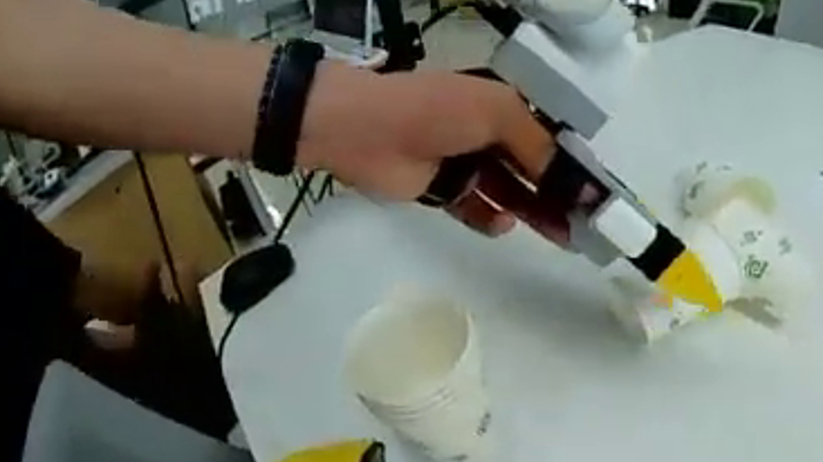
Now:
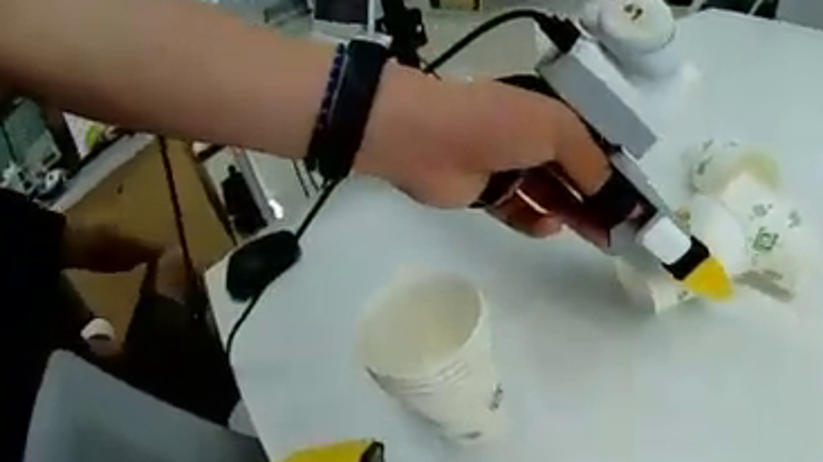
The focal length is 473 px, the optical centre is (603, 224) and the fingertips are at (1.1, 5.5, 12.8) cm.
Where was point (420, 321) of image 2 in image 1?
[409, 345]
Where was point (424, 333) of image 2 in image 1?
[413, 356]
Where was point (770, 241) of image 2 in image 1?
[760, 268]
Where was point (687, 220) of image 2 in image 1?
[662, 222]
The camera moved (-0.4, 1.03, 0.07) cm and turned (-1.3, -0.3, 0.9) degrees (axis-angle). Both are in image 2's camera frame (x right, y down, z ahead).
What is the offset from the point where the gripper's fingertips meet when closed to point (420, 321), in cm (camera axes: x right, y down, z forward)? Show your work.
Same point in image 1: (409, 345)
Lens distortion: too large to triangulate
Depth by eye ≈ 25.0 cm
Right of the camera ≈ -10.4 cm
Down from the camera ≈ 5.5 cm
Offset = (right, down, depth) − fingertips = (-10.4, 5.5, 25.0) − (1.1, 5.5, 12.8) = (-11.5, 0.0, 12.2) cm
Is that point where the fingertips would close? no
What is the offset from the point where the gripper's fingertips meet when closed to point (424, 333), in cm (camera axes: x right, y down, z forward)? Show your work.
Same point in image 1: (413, 356)
Lens distortion: too large to triangulate
Depth by eye ≈ 25.0 cm
Right of the camera ≈ -10.1 cm
Down from the camera ≈ 6.1 cm
Offset = (right, down, depth) − fingertips = (-10.1, 6.1, 25.0) − (1.1, 5.5, 12.8) = (-11.2, 0.6, 12.2) cm
Is that point where the fingertips would close? no
